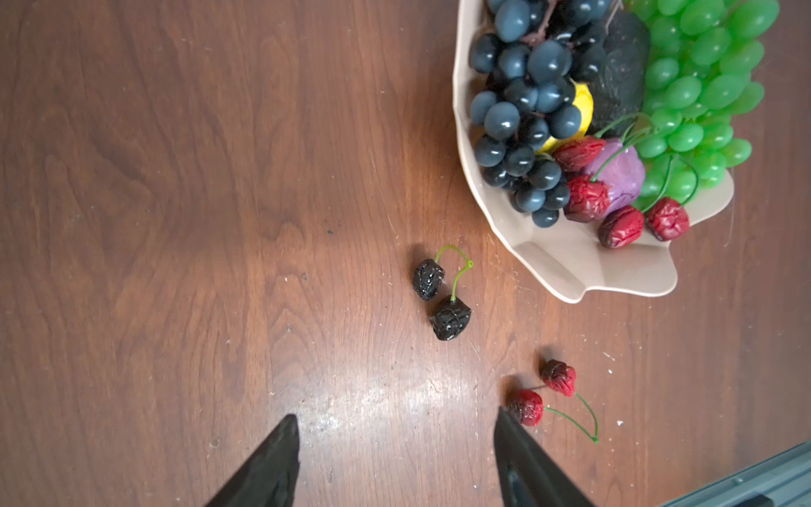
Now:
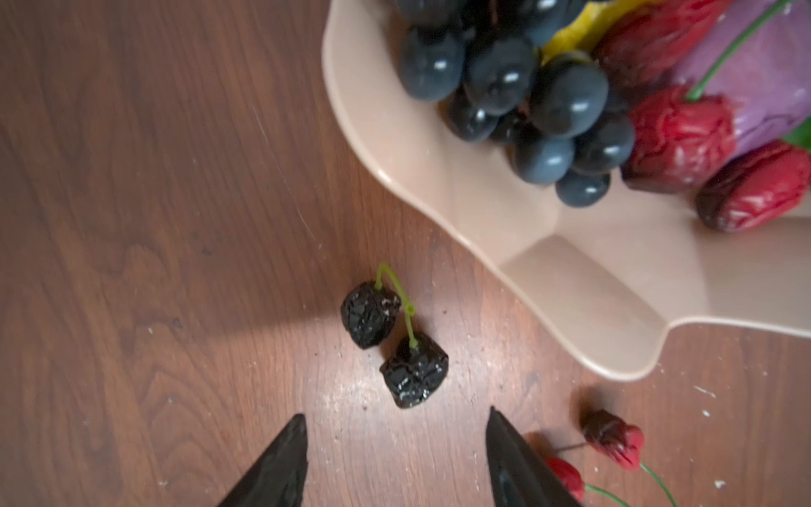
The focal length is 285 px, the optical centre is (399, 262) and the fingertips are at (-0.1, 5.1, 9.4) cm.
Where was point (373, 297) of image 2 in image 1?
[435, 267]
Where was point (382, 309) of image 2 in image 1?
[438, 275]
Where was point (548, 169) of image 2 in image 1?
[533, 204]
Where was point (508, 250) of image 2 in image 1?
[513, 242]
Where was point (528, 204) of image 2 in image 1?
[518, 223]
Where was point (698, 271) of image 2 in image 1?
[599, 266]
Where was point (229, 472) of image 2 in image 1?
[318, 389]
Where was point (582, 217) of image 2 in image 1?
[543, 234]
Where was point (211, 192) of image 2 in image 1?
[339, 196]
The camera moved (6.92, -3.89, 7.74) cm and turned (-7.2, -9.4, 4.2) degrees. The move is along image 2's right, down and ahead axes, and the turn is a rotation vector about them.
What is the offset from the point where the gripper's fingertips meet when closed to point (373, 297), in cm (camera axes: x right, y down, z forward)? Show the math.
In image 1: (435, 267)
Lens distortion: small
Corrected for the turn = (435, 267) rotated by (7.2, 9.4, -4.2) degrees = (483, 226)
Disparity in x = 483 - 373 = 110 px
Pixels from centre = 483 - 399 = 84 px
Depth = (focal length * move right - pixels from centre * move ahead) / disparity = (285 * 6.92 - 84 * 7.74) / 110 = (1972.2 - 650.16) / 110 = 1322.04 / 110 = 12.0 cm
Right of the camera = (x - centre x) * depth / focal length = (373 - 399) * 12.0 / 285 = -1.1 cm
Down from the camera = (y - centre y) * depth / focal length = (297 - 262) * 12.0 / 285 = 1.5 cm
From the fingertips = (right, down, depth) - fingertips = (-1.1, 1.5, 12.0) - (-0.1, 5.1, 9.4) = (-1.0, -3.6, 2.6) cm
Between the fingers? no
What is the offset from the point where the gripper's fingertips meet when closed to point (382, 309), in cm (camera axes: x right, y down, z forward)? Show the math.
In image 1: (438, 275)
Lens distortion: small
Corrected for the turn = (438, 275) rotated by (7.2, 9.4, -4.2) degrees = (487, 234)
Disparity in x = 487 - 382 = 105 px
Pixels from centre = 487 - 399 = 88 px
Depth = (focal length * move right - pixels from centre * move ahead) / disparity = (285 * 6.92 - 88 * 7.74) / 105 = (1972.2 - 681.12) / 105 = 1291.08 / 105 = 12.3 cm
Right of the camera = (x - centre x) * depth / focal length = (382 - 399) * 12.3 / 285 = -0.7 cm
Down from the camera = (y - centre y) * depth / focal length = (309 - 262) * 12.3 / 285 = 2.0 cm
From the fingertips = (right, down, depth) - fingertips = (-0.7, 2.0, 12.3) - (-0.1, 5.1, 9.4) = (-0.6, -3.1, 2.9) cm
Between the fingers? no
